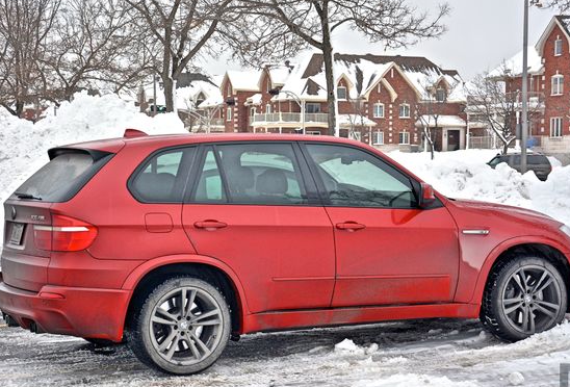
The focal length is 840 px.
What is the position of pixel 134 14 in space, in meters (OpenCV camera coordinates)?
(-5.57, -6.65, 31.22)

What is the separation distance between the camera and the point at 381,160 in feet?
21.5

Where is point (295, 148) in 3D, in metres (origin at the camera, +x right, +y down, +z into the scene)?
(0.08, -0.34, 6.33)

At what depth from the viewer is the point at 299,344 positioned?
6.62 metres

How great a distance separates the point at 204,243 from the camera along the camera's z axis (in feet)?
18.8

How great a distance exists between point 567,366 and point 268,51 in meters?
21.2

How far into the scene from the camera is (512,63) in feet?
226

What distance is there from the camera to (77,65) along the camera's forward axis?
39678 mm

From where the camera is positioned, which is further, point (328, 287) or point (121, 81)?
point (121, 81)

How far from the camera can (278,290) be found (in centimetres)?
594

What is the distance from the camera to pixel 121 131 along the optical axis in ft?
71.5

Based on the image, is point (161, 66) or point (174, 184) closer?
point (174, 184)

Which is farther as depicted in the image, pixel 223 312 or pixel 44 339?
pixel 44 339

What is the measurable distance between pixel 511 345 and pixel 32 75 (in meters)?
37.7

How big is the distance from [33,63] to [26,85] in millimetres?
1116

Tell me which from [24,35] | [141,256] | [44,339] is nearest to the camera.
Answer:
[141,256]

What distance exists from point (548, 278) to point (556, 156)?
186ft

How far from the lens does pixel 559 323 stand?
6.68 meters

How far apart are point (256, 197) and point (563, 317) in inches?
106

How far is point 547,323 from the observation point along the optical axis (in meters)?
6.63

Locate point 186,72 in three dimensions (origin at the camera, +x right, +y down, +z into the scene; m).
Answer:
(-3.98, -4.91, 34.11)

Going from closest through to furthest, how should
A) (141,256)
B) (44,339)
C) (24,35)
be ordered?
1. (141,256)
2. (44,339)
3. (24,35)

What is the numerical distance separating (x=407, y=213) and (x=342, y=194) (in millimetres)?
530
